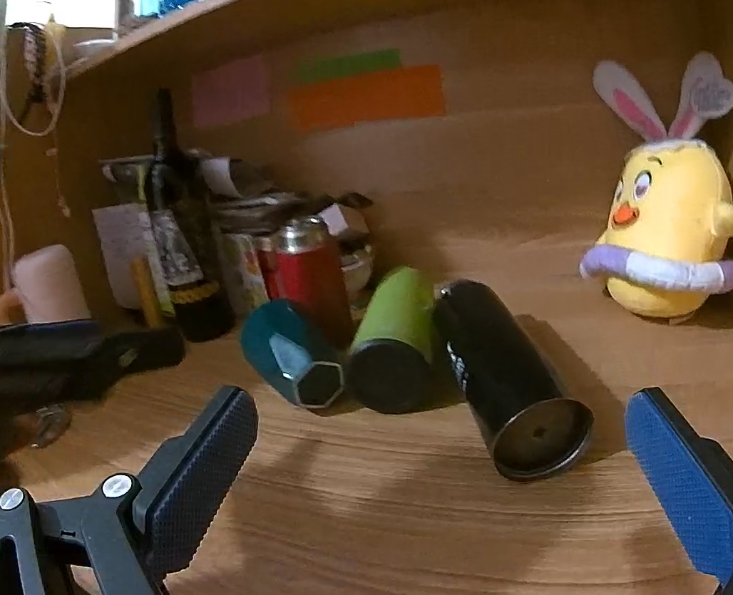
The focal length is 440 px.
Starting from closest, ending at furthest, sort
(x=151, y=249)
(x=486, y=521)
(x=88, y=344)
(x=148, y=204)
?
(x=88, y=344) < (x=486, y=521) < (x=148, y=204) < (x=151, y=249)

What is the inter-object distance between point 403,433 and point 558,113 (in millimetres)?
379

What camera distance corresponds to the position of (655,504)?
188 millimetres

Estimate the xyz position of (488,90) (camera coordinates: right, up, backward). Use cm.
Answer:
(13.3, 23.7, -44.9)

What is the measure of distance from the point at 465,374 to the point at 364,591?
15.4 centimetres

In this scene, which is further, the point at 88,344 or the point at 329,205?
the point at 329,205

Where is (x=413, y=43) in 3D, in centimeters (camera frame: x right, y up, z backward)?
(4.6, 29.7, -45.5)

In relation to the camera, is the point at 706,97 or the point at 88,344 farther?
the point at 706,97

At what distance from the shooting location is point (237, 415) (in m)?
0.11

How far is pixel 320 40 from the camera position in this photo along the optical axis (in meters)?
0.49

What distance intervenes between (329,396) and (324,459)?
61mm

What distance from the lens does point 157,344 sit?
0.18 m

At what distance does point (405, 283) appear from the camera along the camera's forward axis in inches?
16.17

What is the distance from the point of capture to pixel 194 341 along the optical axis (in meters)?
0.50

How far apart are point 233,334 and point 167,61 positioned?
14.04 inches

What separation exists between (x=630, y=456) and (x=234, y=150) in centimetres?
60.5

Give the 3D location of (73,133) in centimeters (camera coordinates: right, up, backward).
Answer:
(-40.8, 20.7, -47.1)

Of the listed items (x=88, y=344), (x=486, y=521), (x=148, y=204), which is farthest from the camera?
(x=148, y=204)

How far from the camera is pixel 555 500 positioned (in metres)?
0.22

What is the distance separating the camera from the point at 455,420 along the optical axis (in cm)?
30.6

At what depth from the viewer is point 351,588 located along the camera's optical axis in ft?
0.63

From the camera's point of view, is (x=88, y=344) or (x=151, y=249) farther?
(x=151, y=249)

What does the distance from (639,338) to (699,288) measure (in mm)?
81
